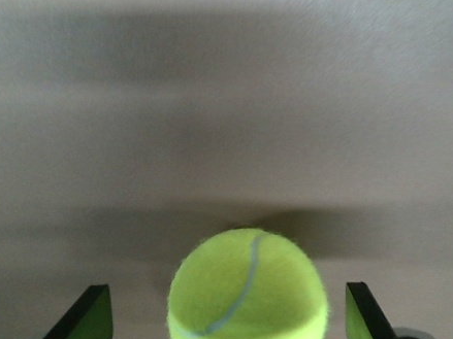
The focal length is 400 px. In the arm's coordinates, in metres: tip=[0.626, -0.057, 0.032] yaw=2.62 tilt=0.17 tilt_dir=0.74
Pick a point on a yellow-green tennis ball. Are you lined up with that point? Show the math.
Yellow-green tennis ball: pixel (249, 305)
Going straight down, the gripper lands at: (228, 293)
Gap right in the image ≈ 0.010 m
Gap up in the image ≈ 0.005 m, after correcting for the viewing angle (in raw pixels, the point is below the landing spot)
Image right, in the arm's axes = (cos(yaw), sin(yaw)) = (cos(2.62), sin(2.62)) = (-0.867, 0.498)
Image up, in the arm's axes = (-sin(yaw), cos(yaw)) = (-0.498, -0.867)
Move = gap right * image right + gap up * image up = 0.010 * (-0.867, 0.498) + 0.005 * (-0.498, -0.867) = (-0.011, 0.001) m
Target = tip + move = (0.626, -0.057) + (-0.011, 0.001) = (0.615, -0.056) m
Distance to move = sqrt((-0.011)^2 + 0.001^2) = 0.011 m
Lined up (within 0.02 m)? 0.011 < 0.02, so yes
